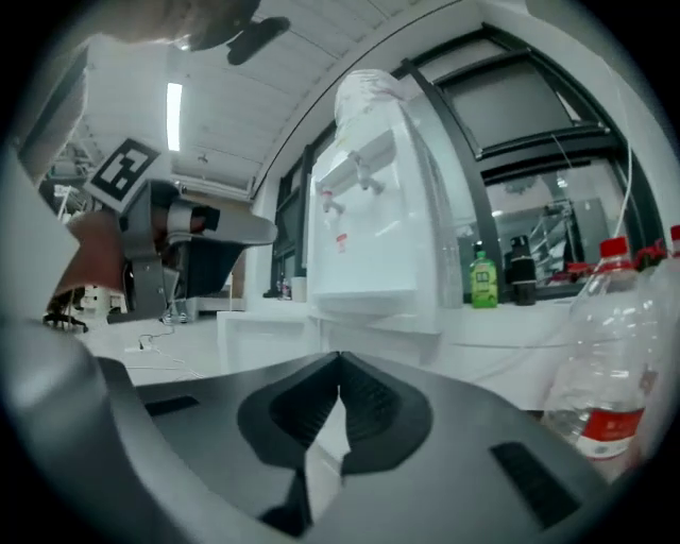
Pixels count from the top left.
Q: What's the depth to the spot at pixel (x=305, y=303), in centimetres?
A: 113.0
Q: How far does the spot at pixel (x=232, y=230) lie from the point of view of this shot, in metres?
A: 0.125
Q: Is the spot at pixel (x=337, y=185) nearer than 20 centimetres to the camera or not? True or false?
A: false
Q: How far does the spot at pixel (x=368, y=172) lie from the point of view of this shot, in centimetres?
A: 25.2
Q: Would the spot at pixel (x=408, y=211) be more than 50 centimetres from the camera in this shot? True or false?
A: false
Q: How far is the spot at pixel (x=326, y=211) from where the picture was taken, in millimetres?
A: 338
